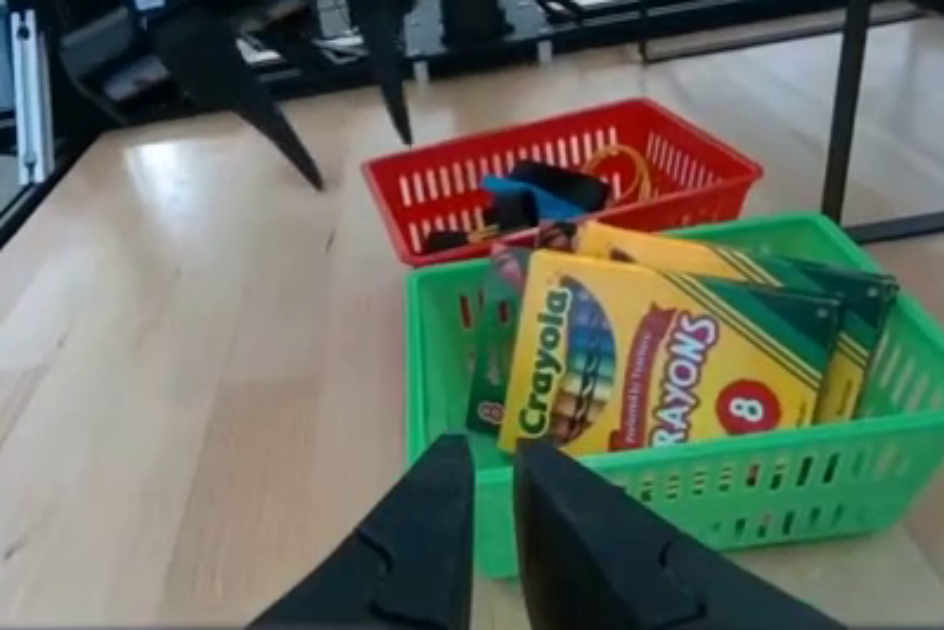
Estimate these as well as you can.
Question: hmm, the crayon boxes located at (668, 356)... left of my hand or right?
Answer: right

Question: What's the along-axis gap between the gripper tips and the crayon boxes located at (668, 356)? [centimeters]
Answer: 12.9

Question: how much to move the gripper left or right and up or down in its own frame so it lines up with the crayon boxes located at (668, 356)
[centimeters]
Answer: 6.5 right; 3.4 down

